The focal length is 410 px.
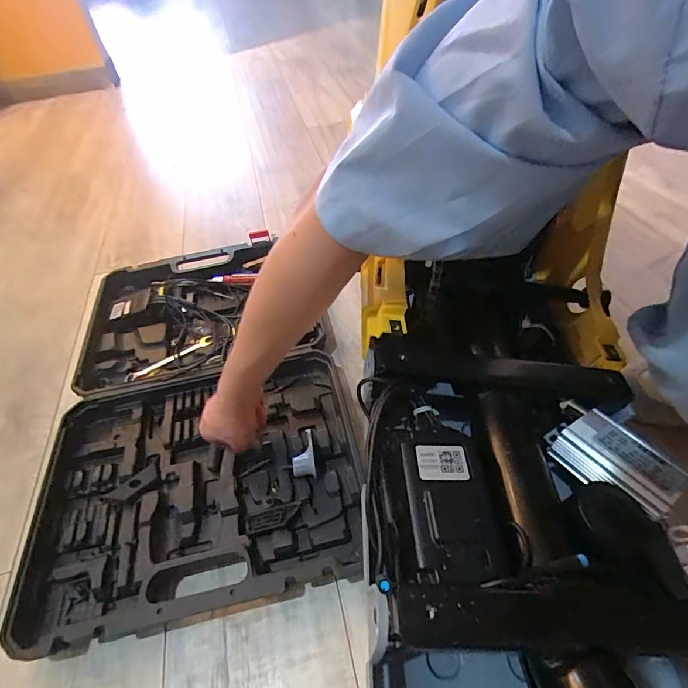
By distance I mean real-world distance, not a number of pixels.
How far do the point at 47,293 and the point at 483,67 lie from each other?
1013mm

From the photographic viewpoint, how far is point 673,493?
28.9cm

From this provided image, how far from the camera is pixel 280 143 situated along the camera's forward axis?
135.2 centimetres

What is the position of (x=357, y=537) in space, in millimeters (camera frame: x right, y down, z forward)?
(16, 239, 500)

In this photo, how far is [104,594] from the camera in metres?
0.472

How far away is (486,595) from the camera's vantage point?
0.746 ft

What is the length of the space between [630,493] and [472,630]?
16.7cm

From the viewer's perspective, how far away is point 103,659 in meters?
0.441

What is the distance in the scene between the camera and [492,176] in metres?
0.226

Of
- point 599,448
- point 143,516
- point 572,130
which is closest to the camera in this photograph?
point 572,130

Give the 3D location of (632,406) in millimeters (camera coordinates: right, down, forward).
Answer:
(251, 54, 358)

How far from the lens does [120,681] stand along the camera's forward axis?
431 mm

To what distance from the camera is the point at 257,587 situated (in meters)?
0.436

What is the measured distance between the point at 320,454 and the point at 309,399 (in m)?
0.102

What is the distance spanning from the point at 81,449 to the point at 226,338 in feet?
0.882

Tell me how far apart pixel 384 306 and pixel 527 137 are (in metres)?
0.177

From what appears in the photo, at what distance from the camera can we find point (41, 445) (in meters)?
0.628

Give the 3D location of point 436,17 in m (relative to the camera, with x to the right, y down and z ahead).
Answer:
(0.051, -0.180, 0.228)

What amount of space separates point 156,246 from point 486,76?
3.114 ft

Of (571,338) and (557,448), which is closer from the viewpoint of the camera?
(557,448)

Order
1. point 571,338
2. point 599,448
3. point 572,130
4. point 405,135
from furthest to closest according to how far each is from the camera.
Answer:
point 571,338, point 599,448, point 405,135, point 572,130

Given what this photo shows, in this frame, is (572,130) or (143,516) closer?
(572,130)

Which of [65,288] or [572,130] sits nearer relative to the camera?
[572,130]
